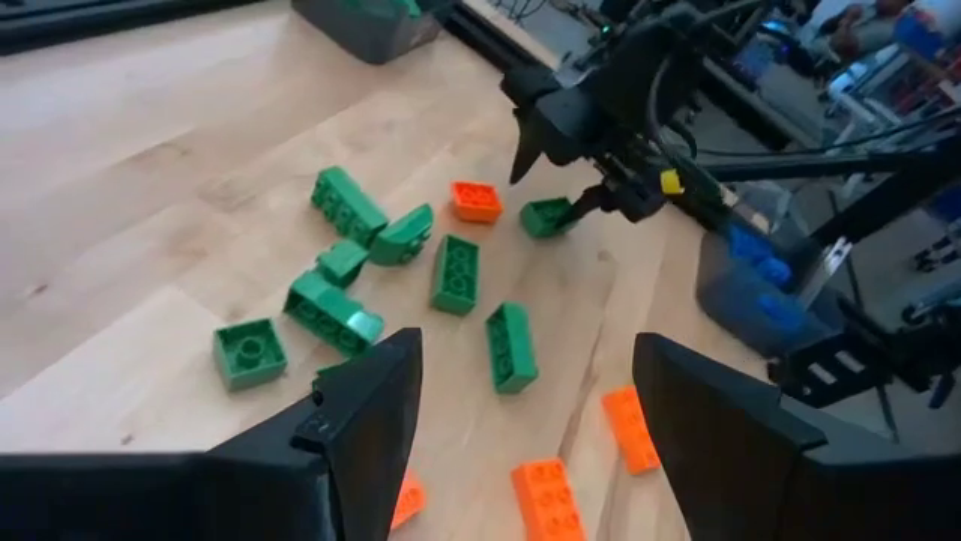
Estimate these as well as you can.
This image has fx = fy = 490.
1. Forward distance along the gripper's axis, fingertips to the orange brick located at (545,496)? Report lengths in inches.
Around 6.1 in to go.
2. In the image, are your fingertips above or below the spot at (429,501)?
In the image, the fingertips are above the spot at (429,501).
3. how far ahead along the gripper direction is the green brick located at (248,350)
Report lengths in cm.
16.2 cm ahead.
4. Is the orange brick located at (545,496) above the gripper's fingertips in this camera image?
No.
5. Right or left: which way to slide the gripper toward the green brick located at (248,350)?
Easy: left.
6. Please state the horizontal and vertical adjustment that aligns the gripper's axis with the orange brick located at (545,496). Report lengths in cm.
Move the gripper 3.0 cm right and 19.1 cm down.
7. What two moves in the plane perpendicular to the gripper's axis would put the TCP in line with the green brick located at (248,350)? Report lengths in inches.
The alignment correction needed for the green brick located at (248,350) in the gripper's own frame is 6.0 in left and 3.4 in down.
